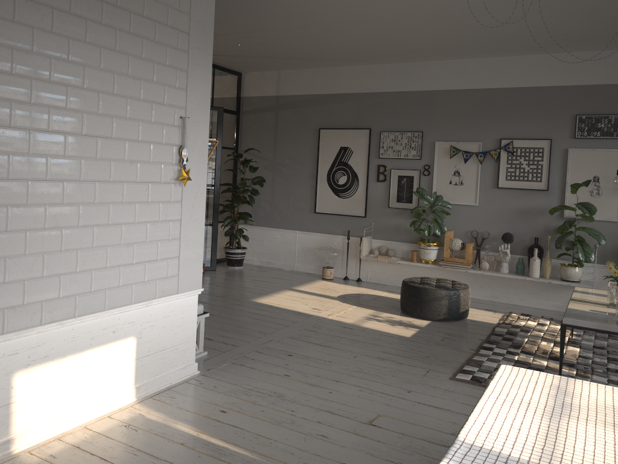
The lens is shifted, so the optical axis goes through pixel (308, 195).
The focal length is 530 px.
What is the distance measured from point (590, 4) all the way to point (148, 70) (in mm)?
3745

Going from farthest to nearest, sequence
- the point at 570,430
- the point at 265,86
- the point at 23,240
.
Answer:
the point at 265,86 → the point at 23,240 → the point at 570,430

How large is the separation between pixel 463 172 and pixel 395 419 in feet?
13.8

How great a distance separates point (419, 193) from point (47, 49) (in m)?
4.90

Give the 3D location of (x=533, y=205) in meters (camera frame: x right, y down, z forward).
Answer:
(2.68, 0.12, 6.38)

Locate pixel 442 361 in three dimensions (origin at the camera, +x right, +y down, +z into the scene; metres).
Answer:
(1.06, 1.32, 4.23)

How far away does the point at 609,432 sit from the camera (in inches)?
54.2

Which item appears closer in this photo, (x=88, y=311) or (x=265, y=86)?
(x=88, y=311)

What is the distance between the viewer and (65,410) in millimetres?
2822

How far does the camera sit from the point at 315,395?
3.44 m

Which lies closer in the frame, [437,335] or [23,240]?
[23,240]

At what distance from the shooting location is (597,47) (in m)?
5.89

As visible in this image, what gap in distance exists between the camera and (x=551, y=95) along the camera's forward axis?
6.28m

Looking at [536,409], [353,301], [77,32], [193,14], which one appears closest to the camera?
[536,409]

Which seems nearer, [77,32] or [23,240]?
[23,240]

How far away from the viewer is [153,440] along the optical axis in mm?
2765

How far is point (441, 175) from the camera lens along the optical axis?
6.90m

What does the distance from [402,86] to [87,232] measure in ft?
17.2

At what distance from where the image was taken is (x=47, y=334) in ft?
8.87

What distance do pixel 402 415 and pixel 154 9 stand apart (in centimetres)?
283

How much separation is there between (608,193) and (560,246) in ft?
2.69

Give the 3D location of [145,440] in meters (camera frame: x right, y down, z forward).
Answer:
(-0.84, 1.26, 2.75)

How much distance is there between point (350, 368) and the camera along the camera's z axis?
3969mm
